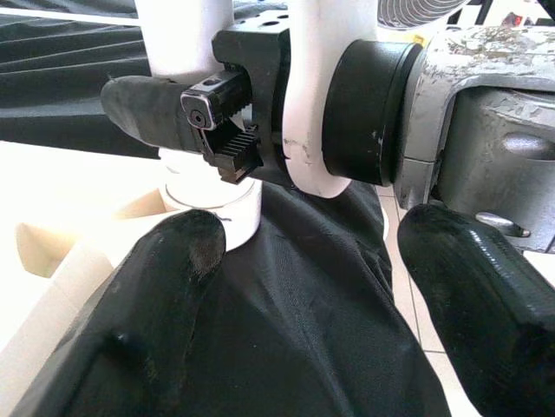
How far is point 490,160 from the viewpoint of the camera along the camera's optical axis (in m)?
0.08

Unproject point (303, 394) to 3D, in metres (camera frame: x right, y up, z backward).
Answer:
(0.011, -0.085, -0.163)

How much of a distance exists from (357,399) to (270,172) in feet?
0.40

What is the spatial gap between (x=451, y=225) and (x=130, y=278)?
67mm

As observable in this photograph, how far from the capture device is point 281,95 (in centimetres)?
9.8

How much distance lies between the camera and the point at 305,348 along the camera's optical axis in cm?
17.9

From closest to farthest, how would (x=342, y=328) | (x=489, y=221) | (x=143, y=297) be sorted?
(x=143, y=297) < (x=489, y=221) < (x=342, y=328)

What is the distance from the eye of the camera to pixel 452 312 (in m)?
0.07

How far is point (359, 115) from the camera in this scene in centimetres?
9.4

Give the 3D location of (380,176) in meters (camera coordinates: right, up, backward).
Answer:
(0.029, 0.010, -0.103)

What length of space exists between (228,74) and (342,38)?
1.33 inches

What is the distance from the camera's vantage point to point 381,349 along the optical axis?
0.19 m

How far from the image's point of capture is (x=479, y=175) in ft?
0.27

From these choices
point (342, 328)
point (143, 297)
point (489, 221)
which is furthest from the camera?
point (342, 328)

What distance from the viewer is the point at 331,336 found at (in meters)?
0.19

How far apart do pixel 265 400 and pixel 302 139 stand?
0.12m

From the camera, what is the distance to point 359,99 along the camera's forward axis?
0.09 m

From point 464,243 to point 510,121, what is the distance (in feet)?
0.09

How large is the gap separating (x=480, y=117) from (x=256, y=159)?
6.4cm

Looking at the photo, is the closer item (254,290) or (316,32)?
(316,32)

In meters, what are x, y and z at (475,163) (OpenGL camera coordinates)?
(0.045, 0.011, -0.082)

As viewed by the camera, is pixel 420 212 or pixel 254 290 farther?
pixel 254 290

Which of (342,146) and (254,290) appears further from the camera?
(254,290)
